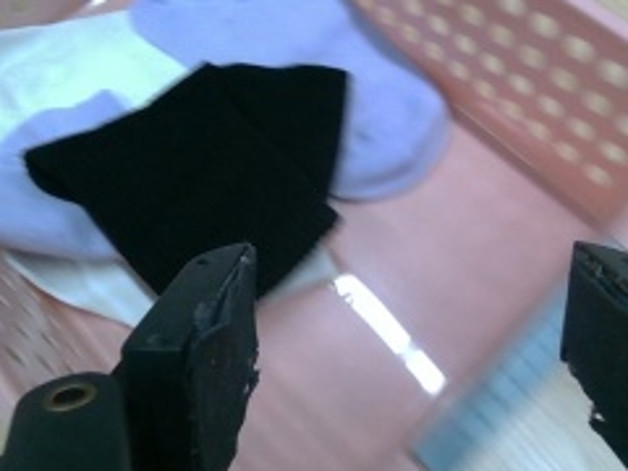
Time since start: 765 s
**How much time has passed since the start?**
765 seconds have passed since the start.

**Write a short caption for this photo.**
A black gripper reaches over a pink basket holding black, lavender and white fabric items.

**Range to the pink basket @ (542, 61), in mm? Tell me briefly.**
About 206 millimeters.

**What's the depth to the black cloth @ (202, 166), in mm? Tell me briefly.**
Maybe 238 millimeters.

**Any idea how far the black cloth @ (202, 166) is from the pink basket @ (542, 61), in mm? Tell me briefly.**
139 millimeters or so.

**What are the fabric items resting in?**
A pink plastic basket

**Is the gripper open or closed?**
Open

